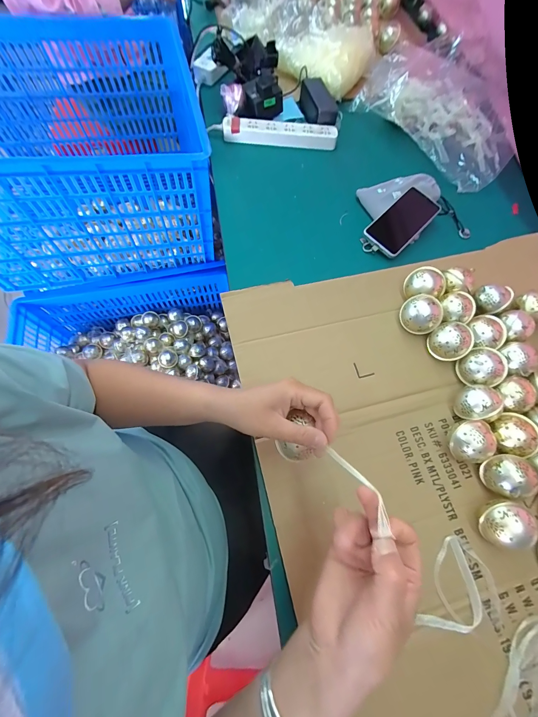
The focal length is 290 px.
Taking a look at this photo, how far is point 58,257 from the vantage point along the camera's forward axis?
828 millimetres

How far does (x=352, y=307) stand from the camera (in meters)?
0.495

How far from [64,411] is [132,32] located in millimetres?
1013

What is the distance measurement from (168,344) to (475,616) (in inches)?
40.69

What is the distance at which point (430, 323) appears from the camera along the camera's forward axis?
0.446m

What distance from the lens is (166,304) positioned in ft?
3.529

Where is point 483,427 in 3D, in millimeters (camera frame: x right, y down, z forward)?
(285, 91, 379)

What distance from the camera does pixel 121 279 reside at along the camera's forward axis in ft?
3.117

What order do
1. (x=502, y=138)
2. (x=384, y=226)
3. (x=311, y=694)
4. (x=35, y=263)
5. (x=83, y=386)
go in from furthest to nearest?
(x=35, y=263), (x=502, y=138), (x=384, y=226), (x=83, y=386), (x=311, y=694)

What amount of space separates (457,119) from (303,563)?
0.932 metres

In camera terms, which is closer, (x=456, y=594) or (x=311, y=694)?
(x=311, y=694)

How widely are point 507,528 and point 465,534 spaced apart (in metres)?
0.051

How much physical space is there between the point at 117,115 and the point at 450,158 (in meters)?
1.021

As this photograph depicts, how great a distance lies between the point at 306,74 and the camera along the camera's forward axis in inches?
27.81

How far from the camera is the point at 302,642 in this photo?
0.233 metres

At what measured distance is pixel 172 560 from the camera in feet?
0.975

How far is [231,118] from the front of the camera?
25.56 inches

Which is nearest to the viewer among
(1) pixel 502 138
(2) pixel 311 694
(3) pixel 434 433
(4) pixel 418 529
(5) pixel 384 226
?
(2) pixel 311 694

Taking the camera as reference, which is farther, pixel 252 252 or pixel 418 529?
pixel 252 252

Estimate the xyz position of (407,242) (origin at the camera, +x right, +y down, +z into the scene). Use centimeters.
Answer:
(27.0, -22.5, 55.4)

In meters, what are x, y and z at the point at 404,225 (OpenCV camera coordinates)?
(0.266, -0.261, 0.559)

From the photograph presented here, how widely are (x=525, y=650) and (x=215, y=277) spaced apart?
1.024m

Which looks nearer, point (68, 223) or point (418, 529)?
point (418, 529)
